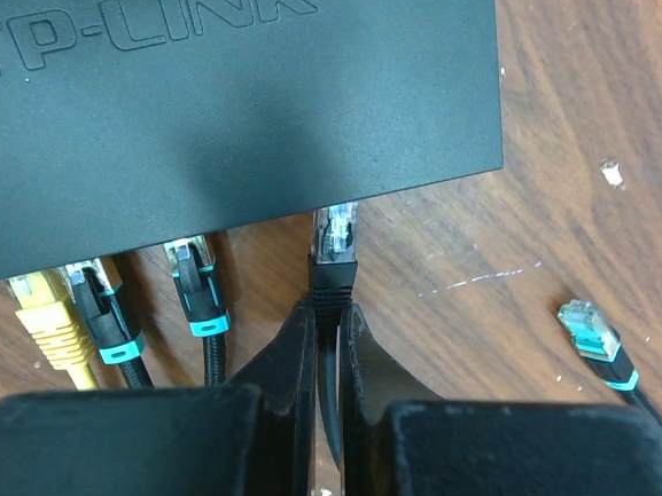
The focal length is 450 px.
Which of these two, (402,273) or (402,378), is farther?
(402,273)

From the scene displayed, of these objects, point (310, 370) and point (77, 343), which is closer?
point (310, 370)

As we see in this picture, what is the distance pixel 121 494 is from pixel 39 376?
0.487ft

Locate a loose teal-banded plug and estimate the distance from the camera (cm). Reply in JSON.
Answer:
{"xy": [592, 331], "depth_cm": 15.3}

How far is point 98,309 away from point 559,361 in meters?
0.163

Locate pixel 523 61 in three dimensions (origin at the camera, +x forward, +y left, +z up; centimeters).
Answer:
(13.2, -5.7, 5.5)

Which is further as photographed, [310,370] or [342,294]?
[342,294]

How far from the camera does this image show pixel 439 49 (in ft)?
0.344

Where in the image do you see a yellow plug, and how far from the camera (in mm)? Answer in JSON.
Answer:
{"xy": [48, 315], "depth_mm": 125}

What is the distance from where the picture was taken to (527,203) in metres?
0.148

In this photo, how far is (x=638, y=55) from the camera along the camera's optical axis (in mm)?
135

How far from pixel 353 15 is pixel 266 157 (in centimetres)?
3.7

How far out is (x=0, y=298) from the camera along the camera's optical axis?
0.453 ft

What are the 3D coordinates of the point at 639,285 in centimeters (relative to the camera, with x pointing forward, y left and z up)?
(16.5, -11.4, -1.4)

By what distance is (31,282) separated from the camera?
12.1 cm

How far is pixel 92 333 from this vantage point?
130 mm

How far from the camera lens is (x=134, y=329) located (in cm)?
13.5

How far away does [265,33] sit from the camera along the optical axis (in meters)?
0.100

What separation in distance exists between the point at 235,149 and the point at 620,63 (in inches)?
4.65
